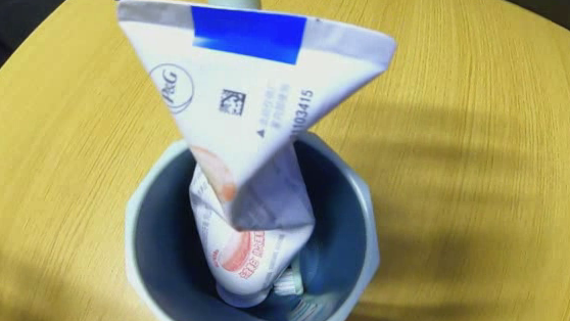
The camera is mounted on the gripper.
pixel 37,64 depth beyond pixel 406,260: 0.11 meters
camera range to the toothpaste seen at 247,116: 0.06 meters
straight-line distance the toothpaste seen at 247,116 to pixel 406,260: 0.17 meters
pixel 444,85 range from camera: 0.24 meters
